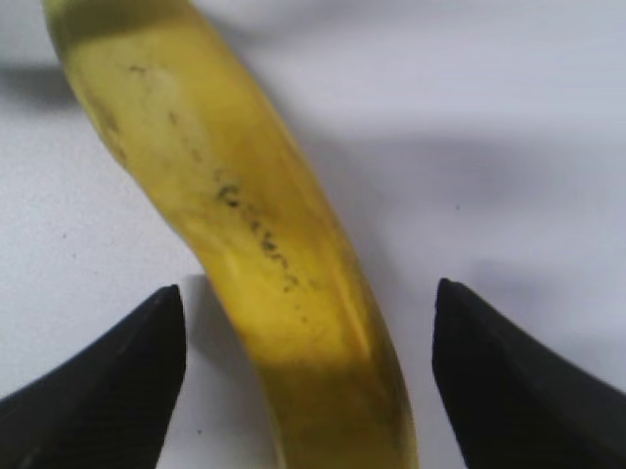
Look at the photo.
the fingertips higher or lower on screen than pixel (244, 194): lower
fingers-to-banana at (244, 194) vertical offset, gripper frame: up: 36 millimeters
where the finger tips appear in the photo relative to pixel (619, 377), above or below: above
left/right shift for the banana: left: 14 millimeters
